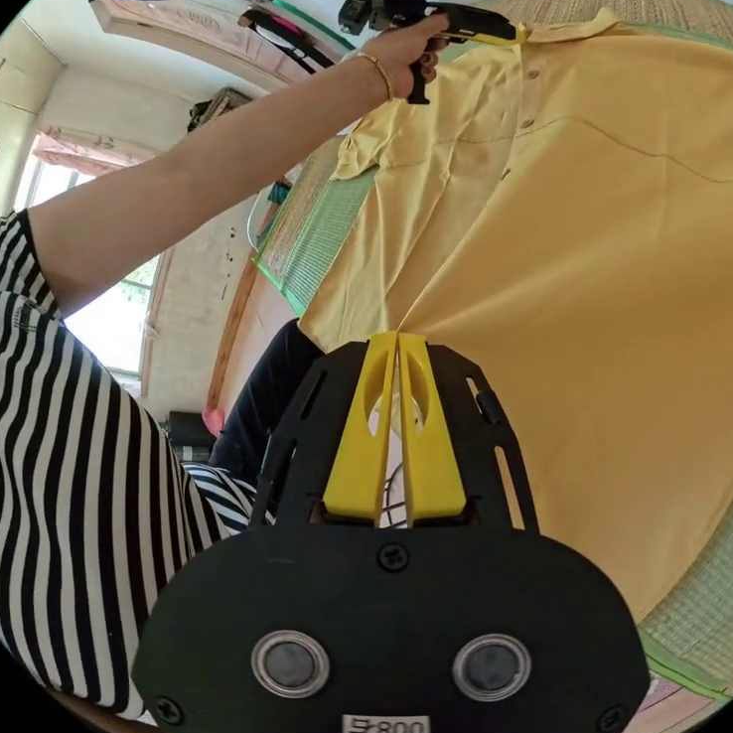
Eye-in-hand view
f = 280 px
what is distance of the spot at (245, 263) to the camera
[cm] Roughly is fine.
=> 251 centimeters, roughly.
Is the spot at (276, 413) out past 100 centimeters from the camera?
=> No
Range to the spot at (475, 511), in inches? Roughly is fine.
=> Depth: 2 inches.
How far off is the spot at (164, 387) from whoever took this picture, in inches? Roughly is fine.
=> 108 inches from the camera.
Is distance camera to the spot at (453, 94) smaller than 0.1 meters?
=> No
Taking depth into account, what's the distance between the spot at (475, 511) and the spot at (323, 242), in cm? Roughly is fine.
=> Roughly 54 centimeters.
